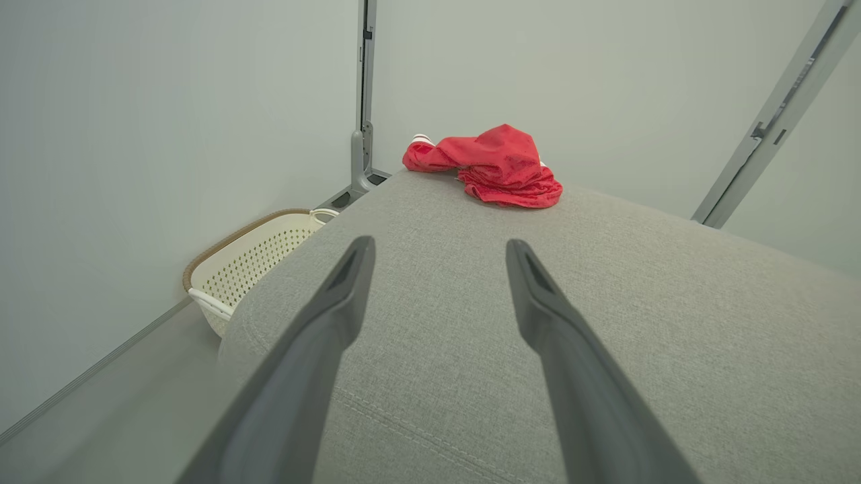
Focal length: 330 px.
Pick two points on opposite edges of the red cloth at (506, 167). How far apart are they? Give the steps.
True size ~ 19.2 cm
Edges: (442, 140), (561, 191)
Apparent size = sqrt((561 - 442)**2 + (191 - 140)**2) = 129 px
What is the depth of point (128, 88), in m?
0.41
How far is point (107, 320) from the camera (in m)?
0.48
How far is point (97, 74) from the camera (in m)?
0.38
